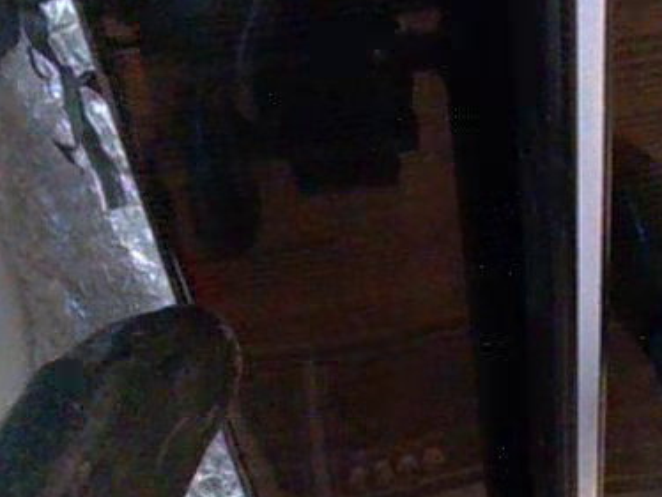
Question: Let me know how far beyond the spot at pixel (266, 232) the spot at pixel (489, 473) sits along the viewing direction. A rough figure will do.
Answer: about 24 millimeters

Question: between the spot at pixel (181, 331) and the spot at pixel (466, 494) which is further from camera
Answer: the spot at pixel (466, 494)

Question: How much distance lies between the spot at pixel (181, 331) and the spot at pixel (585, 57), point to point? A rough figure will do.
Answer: about 60 millimeters

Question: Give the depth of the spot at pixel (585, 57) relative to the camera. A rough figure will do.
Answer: about 78 millimeters

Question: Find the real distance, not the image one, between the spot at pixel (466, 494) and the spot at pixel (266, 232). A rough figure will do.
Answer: about 65 millimeters

